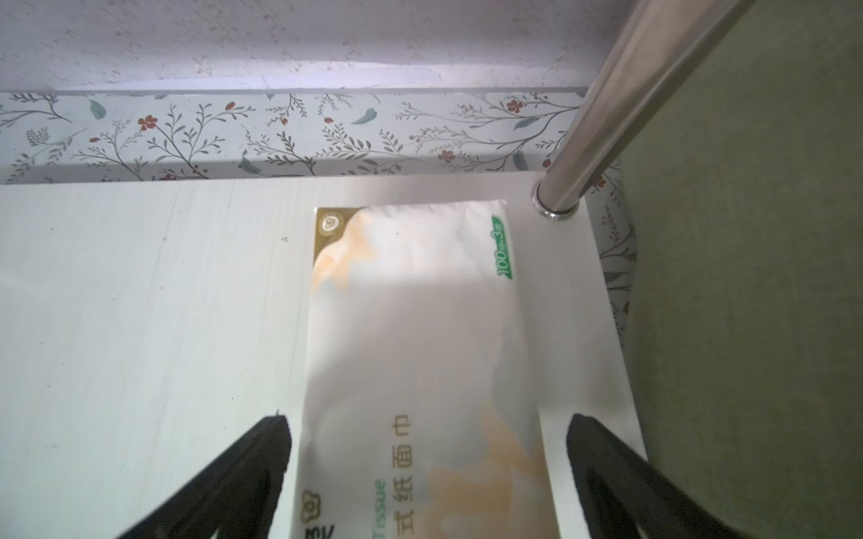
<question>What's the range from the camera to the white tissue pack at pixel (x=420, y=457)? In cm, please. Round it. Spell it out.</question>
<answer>ten centimetres</answer>
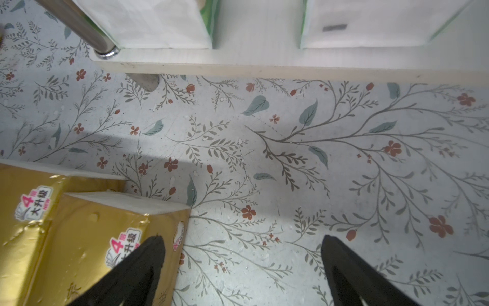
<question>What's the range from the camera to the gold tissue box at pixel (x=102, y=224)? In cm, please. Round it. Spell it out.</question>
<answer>thirteen centimetres</answer>
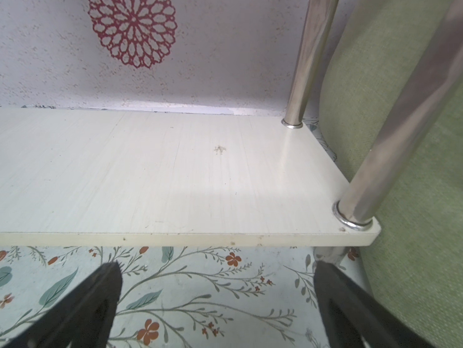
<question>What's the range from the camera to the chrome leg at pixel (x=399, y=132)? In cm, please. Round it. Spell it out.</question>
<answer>thirteen centimetres</answer>
